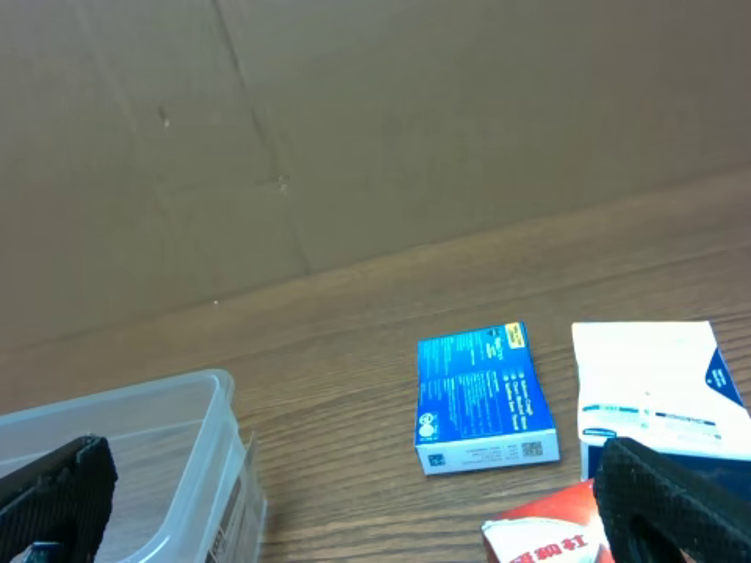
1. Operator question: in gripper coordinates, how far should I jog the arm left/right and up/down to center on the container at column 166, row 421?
Shift 115 mm left and 143 mm down.
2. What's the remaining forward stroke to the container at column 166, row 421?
Around 180 mm to go.
